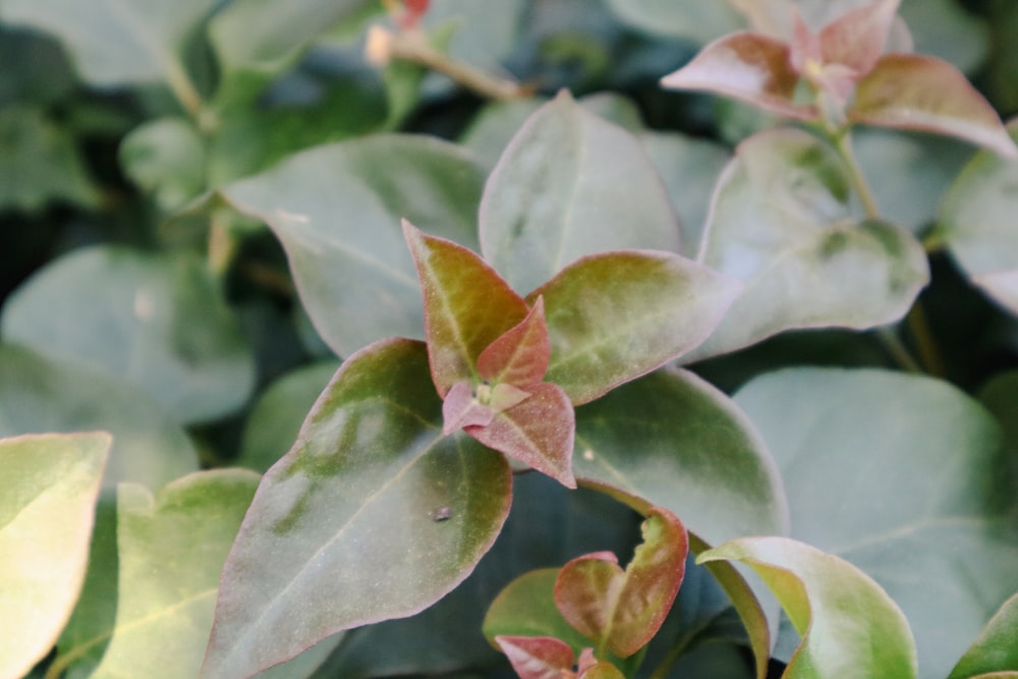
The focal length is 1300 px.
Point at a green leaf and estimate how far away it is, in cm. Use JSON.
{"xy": [362, 227], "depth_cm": 23.3}
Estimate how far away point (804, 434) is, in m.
0.231
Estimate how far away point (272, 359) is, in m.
0.304
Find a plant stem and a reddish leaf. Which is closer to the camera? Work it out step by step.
Plant stem: at (452, 67), depth ≈ 28.2 cm
Reddish leaf: at (460, 305), depth ≈ 20.4 cm
Compare the depths: 20.4 < 28.2
Answer: reddish leaf
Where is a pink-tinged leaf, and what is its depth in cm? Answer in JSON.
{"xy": [628, 316], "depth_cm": 20.6}
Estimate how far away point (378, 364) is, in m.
0.202
